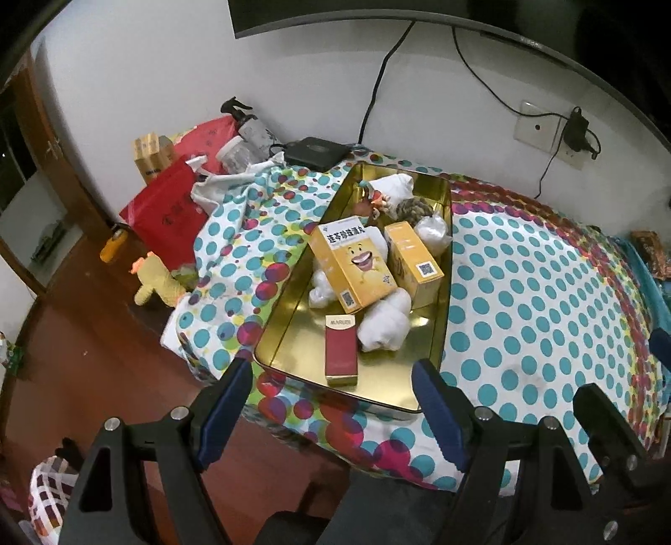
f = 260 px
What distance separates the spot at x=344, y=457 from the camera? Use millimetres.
About 211mm
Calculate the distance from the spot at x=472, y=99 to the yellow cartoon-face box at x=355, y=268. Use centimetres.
About 40.6cm
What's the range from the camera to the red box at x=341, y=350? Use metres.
About 0.226m
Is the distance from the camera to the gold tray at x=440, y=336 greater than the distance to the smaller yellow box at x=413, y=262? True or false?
False
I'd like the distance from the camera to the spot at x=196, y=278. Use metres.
About 0.468m
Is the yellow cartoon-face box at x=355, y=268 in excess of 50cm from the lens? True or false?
False
